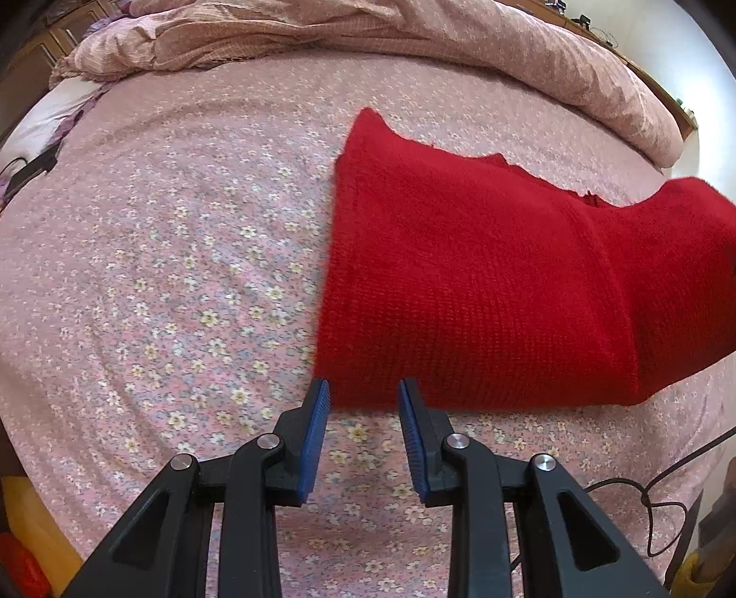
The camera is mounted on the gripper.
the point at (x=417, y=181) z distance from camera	18.6 centimeters
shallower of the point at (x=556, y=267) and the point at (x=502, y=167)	The point at (x=556, y=267)
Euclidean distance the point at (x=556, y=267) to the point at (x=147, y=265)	29.7 centimeters
